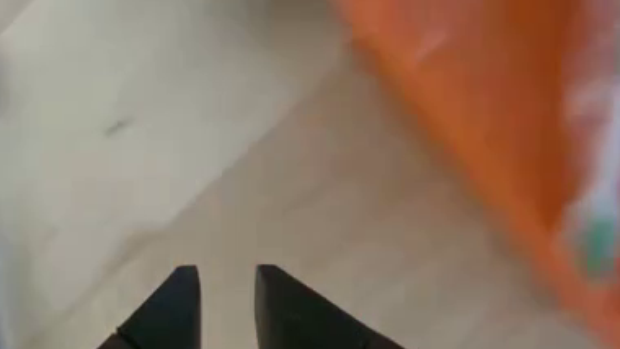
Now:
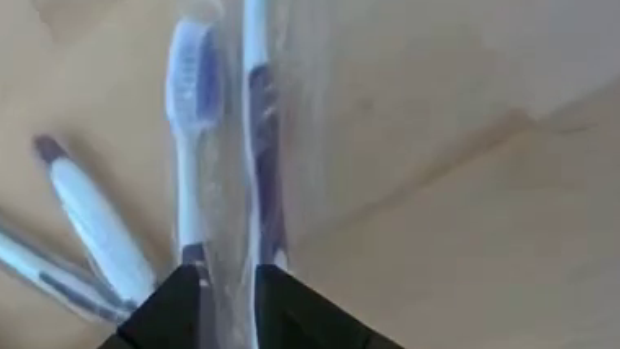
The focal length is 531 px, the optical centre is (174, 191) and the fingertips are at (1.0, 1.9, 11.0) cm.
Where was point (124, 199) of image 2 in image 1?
out of view
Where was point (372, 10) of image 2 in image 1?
[39, 168]
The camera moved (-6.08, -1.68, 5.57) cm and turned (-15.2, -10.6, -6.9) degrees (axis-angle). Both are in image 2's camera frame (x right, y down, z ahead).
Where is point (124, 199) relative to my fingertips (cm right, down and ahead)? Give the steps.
Same point in image 1: out of view, so can't triangulate
Depth by eye: about 17.3 cm
Right of the camera = (x - centre x) * depth / focal length = (124 - 174) * 17.3 / 531 = -1.6 cm
Down from the camera = (y - centre y) * depth / focal length = (199 - 191) * 17.3 / 531 = 0.3 cm
Offset = (right, down, depth) - fingertips = (-1.6, 0.3, 17.3) - (1.0, 1.9, 11.0) = (-2.6, -1.6, 6.3) cm
Would closing now pinch that exact spot? no
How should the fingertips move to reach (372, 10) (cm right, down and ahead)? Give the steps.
Same point in image 1: (39, 168)
Lens distortion: small
Corrected for the turn = (39, 168) rotated by (15.2, 10.6, 6.9) degrees = (149, 14)
Disparity in x = 149 - 372 = -223 px
Pixels from centre = 149 - 174 = -25 px
Depth = (focal length * move right - pixels from centre * move ahead) / disparity = (531 * (-6.08) - (-25) * 5.57) / (-223) = (-3228.48 - (-139.25)) / (-223) = -3089.23 / (-223) = 13.9 cm
Right of the camera = (x - centre x) * depth / focal length = (372 - 174) * 13.9 / 531 = 5.2 cm
Down from the camera = (y - centre y) * depth / focal length = (10 - 191) * 13.9 / 531 = -4.7 cm
Offset = (right, down, depth) - fingertips = (5.2, -4.7, 13.9) - (1.0, 1.9, 11.0) = (4.2, -6.6, 2.9) cm
Would closing now pinch that exact spot? no
